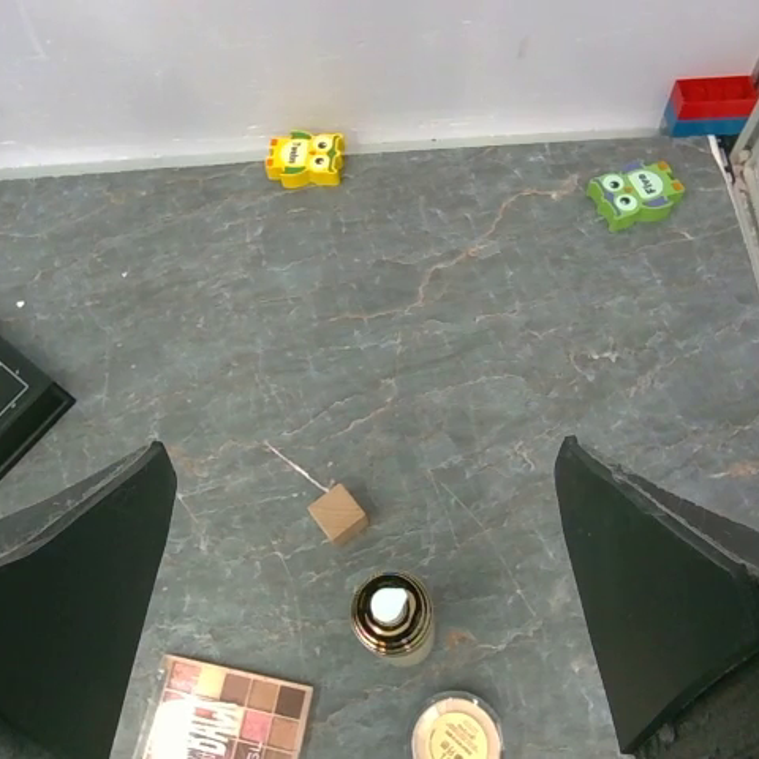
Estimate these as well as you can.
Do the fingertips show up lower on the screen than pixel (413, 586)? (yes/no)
No.
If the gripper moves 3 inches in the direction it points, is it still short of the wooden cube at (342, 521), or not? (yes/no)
Yes.
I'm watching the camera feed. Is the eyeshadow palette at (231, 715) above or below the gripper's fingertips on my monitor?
Below.
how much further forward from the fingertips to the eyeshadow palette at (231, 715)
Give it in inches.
1.2
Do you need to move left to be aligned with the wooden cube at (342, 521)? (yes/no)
Yes.
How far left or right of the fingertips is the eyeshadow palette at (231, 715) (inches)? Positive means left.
+3.5
